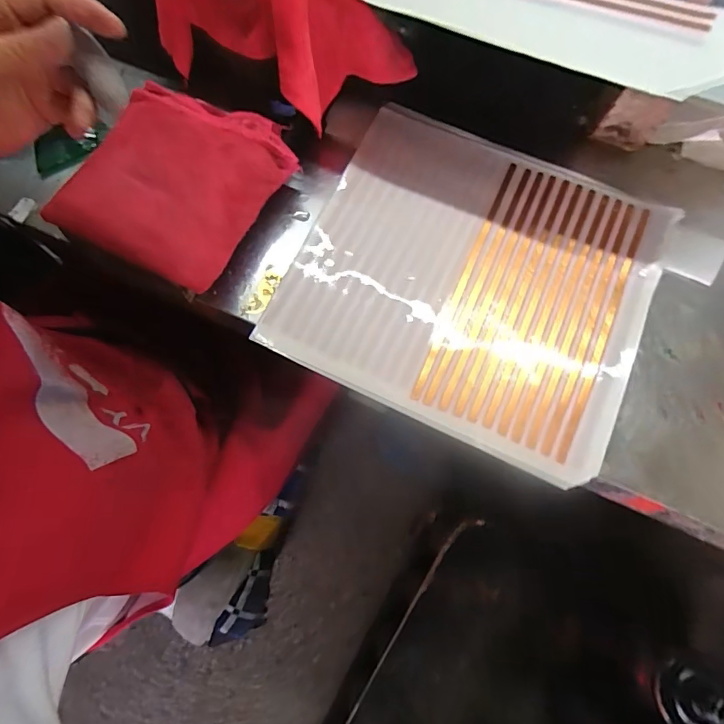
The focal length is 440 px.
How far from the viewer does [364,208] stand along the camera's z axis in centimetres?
42.4

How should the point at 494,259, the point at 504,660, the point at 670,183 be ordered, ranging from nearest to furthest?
the point at 494,259 < the point at 670,183 < the point at 504,660

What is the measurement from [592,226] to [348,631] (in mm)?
780

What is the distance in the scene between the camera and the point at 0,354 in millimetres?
244

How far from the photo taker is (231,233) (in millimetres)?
369

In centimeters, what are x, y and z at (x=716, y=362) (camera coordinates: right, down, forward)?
(30.4, 0.1, 39.4)

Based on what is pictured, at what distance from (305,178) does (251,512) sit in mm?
365

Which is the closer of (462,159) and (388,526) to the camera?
(462,159)

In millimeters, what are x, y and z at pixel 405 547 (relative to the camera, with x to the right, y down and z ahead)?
(81, 345, 816)

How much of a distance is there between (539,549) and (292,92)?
2.097ft

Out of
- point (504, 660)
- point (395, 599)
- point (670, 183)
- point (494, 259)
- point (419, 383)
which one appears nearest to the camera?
point (419, 383)

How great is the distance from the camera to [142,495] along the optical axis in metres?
0.325

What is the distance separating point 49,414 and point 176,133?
262 millimetres

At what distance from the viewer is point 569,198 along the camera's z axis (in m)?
0.429

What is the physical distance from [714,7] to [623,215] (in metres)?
0.148

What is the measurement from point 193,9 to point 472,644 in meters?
0.775

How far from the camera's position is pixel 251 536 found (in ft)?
1.859

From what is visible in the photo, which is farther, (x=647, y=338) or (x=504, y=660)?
(x=504, y=660)

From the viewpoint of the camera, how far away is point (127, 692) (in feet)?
2.698

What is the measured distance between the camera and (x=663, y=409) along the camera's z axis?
0.373 m

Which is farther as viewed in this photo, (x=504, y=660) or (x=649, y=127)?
(x=504, y=660)

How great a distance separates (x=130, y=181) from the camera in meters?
0.376

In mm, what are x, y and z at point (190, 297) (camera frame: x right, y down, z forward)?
(-152, -57, 384)
